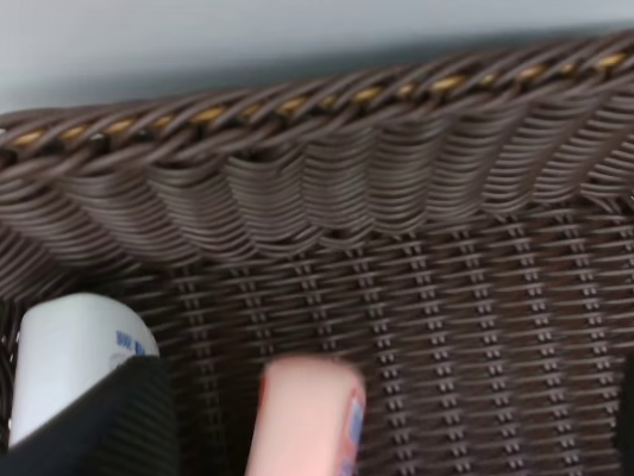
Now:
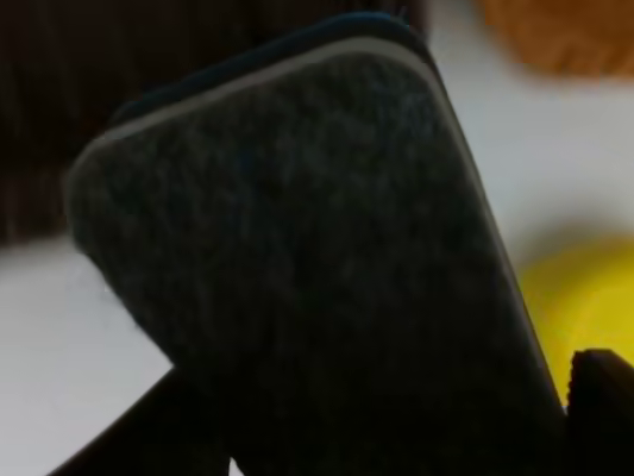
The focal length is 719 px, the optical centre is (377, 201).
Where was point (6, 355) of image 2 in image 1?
out of view
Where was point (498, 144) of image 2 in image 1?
out of view
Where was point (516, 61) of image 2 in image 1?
out of view
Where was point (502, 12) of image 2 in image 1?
out of view
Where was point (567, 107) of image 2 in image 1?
out of view
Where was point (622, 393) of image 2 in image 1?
on the gripper
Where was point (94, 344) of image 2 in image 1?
out of view
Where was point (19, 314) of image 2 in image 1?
out of view
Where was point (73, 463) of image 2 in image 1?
on the gripper
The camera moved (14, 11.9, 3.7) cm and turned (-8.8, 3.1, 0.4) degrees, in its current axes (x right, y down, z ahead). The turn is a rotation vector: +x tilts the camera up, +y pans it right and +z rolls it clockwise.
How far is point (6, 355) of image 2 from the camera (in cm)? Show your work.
In image 1: out of view, so can't triangulate
Depth by eye: about 25.6 cm
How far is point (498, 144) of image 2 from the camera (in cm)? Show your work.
In image 1: out of view, so can't triangulate
Depth by eye: about 29.3 cm
